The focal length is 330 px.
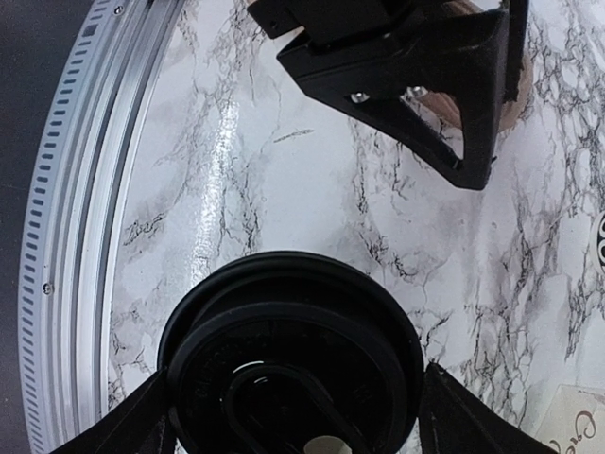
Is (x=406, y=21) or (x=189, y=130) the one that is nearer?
(x=406, y=21)

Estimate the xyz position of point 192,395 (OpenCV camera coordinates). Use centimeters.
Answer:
(-3.0, 5.0, 8.4)

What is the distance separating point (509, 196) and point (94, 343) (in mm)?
353

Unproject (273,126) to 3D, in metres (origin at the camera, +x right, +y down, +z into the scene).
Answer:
(-0.015, -0.070, 0.224)

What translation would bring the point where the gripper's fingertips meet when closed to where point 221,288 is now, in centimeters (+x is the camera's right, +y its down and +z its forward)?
(-2.4, -3.3, 0.3)

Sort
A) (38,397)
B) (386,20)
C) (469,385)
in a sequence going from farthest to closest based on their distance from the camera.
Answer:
(38,397) → (469,385) → (386,20)

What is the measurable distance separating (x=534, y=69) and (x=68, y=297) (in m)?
0.456

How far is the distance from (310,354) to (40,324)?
0.969 feet

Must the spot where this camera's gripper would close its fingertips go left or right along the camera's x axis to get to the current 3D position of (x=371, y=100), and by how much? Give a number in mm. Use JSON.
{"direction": "right", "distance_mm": 25}

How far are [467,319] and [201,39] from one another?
0.301 meters

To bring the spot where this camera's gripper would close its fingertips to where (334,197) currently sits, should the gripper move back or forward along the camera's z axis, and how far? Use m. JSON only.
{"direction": "forward", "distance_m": 0.125}

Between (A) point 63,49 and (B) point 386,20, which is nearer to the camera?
(B) point 386,20

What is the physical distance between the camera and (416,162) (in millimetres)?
215

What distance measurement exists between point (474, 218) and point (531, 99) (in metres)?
0.123

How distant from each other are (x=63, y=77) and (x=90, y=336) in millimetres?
251

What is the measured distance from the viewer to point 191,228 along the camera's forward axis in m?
0.224

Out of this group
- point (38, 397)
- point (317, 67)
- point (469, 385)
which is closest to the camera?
point (317, 67)

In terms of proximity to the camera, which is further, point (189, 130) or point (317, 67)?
point (189, 130)

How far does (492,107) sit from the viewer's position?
6.9 cm

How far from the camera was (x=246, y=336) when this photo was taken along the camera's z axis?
0.271 feet

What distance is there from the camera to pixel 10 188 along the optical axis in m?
0.246

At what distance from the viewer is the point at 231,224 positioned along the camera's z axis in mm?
222

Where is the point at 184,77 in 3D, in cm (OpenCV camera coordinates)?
(-8.8, -11.8, 23.3)

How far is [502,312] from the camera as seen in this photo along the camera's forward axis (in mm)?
203

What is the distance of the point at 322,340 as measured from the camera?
83 mm

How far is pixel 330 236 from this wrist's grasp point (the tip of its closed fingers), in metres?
0.133

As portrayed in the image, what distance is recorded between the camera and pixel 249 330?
0.270 feet
